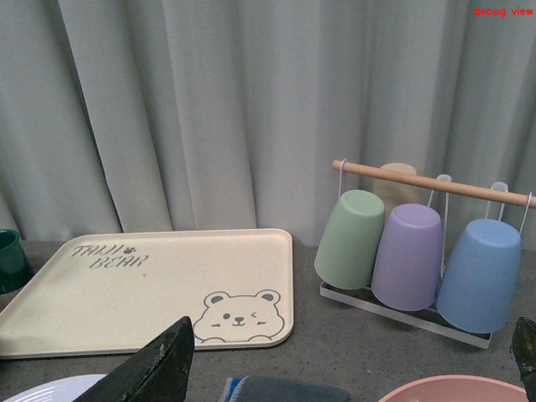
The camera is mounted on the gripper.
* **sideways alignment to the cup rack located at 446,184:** 0.149 m right
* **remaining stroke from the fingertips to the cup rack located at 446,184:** 0.359 m
